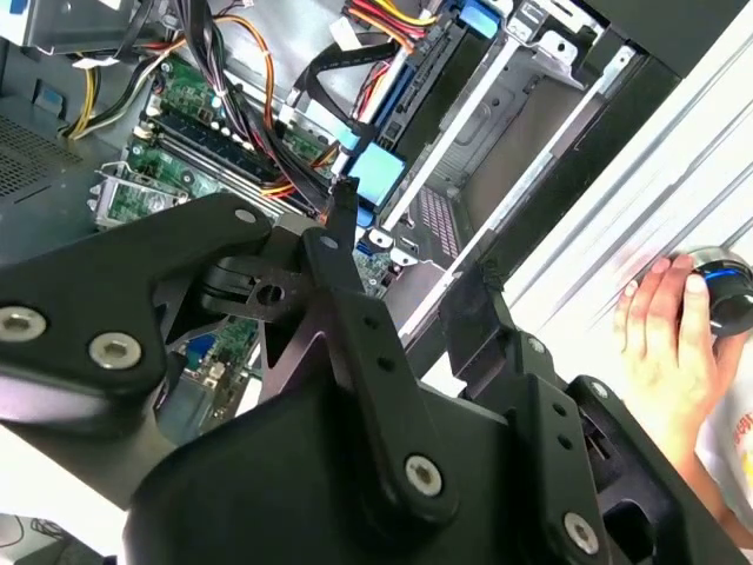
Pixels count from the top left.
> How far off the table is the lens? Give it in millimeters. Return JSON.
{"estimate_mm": 384}
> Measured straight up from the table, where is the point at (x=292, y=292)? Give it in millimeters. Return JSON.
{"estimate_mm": 295}
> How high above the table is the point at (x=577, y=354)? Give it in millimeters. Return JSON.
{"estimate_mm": 0}
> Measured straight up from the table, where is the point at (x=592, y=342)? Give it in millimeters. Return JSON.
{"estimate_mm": 0}
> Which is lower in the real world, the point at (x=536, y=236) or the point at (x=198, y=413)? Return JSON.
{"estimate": "point at (x=198, y=413)"}
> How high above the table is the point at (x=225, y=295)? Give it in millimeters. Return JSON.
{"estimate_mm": 299}
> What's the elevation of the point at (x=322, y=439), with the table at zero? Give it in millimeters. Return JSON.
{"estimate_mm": 335}
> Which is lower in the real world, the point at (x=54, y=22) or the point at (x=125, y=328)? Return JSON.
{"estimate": "point at (x=54, y=22)"}
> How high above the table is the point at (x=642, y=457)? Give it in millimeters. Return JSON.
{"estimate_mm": 313}
